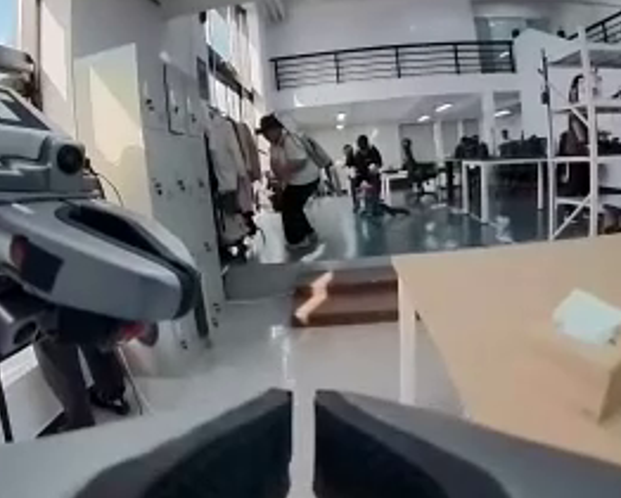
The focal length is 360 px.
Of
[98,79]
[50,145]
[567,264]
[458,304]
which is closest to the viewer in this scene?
[50,145]

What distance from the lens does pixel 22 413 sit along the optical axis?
1248 millimetres

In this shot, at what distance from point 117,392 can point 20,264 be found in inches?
70.46

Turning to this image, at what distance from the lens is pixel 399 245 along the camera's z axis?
10.879 feet

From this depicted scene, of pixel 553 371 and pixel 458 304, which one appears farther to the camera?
pixel 458 304

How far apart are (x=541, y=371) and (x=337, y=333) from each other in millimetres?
1943

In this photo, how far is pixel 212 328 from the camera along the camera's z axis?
2.252m

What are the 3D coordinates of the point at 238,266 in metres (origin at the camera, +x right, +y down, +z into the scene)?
(-0.624, 0.159, 3.059)

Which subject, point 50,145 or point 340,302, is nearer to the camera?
point 50,145

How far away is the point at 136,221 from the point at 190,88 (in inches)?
93.60

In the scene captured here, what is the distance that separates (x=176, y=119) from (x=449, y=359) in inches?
77.72

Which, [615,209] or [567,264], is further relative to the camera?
[615,209]

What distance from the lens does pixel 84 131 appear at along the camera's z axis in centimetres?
163.8

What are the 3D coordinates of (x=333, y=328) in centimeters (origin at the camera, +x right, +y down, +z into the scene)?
(15.5, 54.8, 244.5)

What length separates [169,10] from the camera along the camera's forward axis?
251.9cm

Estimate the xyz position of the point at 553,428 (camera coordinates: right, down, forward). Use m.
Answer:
(0.308, 0.234, 0.389)

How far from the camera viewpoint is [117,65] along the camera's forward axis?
5.073 feet

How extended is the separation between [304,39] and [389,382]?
4749 millimetres

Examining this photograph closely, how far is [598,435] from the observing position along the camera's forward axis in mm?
351

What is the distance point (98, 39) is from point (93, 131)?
68.6 cm

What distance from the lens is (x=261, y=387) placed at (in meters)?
1.816

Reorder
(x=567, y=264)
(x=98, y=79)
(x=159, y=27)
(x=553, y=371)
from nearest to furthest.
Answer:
(x=553, y=371) → (x=567, y=264) → (x=98, y=79) → (x=159, y=27)

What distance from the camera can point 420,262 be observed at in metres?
1.194
